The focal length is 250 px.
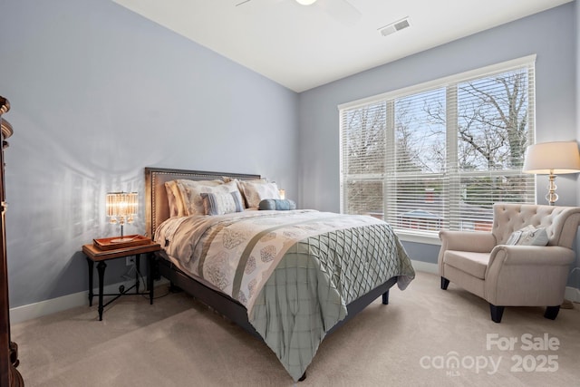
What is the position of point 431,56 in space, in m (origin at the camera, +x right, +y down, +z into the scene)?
(1.85, -1.79, 3.33)

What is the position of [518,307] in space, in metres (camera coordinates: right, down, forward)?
(2.07, 1.03, 2.30)

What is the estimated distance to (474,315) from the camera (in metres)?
2.15

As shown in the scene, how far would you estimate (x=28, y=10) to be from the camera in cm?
209

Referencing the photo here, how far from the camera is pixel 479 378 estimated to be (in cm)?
145

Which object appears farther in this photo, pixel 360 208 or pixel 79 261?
pixel 360 208

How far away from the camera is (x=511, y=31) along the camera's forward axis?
110 inches

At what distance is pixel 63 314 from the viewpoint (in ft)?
7.11

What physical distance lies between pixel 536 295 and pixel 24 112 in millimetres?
4360

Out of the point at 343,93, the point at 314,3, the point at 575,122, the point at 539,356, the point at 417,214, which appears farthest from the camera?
the point at 343,93

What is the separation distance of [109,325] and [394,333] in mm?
2209

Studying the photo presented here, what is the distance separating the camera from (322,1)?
2.00 m

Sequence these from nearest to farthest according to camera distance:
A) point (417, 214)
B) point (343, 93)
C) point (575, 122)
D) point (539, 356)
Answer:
point (539, 356) → point (575, 122) → point (417, 214) → point (343, 93)

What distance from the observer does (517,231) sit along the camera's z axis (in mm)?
2348

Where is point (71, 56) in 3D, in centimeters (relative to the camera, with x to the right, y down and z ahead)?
(-197, -123, 229)

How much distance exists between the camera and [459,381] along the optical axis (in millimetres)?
1433

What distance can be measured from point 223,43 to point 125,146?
176 cm

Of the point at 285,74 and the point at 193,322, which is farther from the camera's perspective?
the point at 285,74

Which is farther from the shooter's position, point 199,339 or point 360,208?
point 360,208

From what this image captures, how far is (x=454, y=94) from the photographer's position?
3182 millimetres

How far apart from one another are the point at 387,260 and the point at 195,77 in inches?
120

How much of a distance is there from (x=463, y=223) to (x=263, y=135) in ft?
10.1

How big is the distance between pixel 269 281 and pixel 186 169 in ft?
7.21
